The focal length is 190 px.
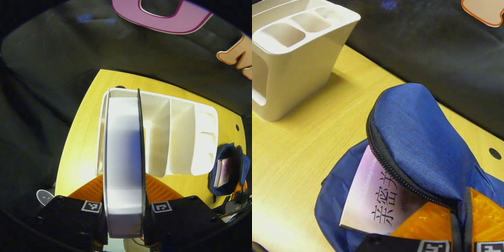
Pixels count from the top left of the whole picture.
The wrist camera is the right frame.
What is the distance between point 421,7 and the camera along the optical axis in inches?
17.72

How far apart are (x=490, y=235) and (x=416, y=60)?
0.58m

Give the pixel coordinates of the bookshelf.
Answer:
(284, 55)

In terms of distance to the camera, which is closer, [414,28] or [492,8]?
[492,8]

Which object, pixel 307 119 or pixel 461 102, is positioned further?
pixel 461 102

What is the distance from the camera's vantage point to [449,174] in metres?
0.12

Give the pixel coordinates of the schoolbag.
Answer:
(337, 200)

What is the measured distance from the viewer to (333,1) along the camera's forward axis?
589mm

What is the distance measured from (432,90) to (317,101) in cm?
38.6

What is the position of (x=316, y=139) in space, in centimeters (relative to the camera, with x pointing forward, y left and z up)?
(30.2, 10.8, -2.6)

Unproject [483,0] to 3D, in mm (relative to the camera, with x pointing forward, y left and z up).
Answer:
(353, -250, 412)

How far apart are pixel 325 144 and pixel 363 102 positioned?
0.17m

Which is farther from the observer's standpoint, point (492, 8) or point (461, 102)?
point (461, 102)

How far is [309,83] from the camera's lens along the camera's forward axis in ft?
1.14

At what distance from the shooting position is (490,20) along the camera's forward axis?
0.38 metres

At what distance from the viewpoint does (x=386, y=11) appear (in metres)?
0.51

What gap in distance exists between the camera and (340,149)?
1.019 feet

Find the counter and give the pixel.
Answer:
(267, 153)

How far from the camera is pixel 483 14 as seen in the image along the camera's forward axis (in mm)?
380

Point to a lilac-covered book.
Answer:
(372, 200)

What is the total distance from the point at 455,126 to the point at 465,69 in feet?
0.69
